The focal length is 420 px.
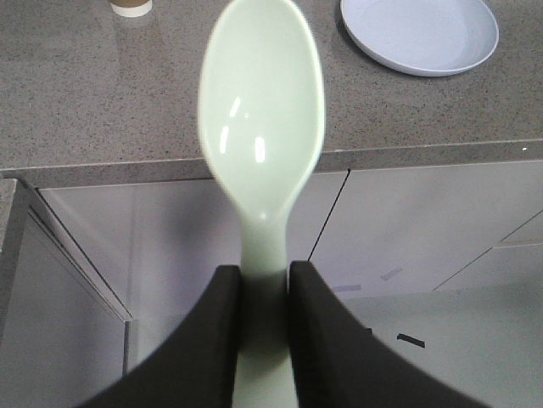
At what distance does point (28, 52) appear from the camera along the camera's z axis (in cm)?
54.6

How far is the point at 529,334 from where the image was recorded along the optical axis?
123.1 centimetres

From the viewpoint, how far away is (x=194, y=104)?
1.701 ft

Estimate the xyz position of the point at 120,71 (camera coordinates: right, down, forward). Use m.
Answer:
(-0.182, -0.148, 0.538)

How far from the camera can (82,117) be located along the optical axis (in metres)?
0.50

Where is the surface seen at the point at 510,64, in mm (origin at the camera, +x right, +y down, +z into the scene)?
(350, -174, 595)

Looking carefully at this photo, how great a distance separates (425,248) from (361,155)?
425 millimetres

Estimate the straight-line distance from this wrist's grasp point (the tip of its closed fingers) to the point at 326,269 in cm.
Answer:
79.5

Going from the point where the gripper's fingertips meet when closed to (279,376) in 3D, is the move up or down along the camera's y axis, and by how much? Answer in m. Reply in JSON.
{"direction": "down", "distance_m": 0.019}

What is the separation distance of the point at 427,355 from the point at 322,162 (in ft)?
3.02

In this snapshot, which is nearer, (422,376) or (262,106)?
(422,376)

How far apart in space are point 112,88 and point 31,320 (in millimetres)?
304

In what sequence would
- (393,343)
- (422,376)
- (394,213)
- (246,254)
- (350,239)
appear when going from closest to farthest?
(422,376) < (246,254) < (394,213) < (350,239) < (393,343)

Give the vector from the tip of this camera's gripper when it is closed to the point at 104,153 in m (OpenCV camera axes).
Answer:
(-0.178, -0.069, 0.354)

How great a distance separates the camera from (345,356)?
0.240ft

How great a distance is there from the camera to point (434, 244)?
0.83 m

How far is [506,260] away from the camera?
97.8cm

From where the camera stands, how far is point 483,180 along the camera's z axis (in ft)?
2.01

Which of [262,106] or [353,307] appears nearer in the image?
[262,106]

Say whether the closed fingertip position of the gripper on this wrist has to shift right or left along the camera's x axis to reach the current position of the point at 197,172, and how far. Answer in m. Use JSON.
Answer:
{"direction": "left", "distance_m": 0.078}

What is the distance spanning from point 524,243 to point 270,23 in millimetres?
958

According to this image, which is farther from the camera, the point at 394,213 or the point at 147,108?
the point at 394,213

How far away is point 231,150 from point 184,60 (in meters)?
0.48

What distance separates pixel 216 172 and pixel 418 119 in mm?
478

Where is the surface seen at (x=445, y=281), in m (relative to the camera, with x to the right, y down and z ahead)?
(0.466, 0.240, 1.077)

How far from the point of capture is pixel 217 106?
0.372 feet

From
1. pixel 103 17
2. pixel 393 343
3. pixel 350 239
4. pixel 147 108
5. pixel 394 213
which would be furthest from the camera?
pixel 393 343
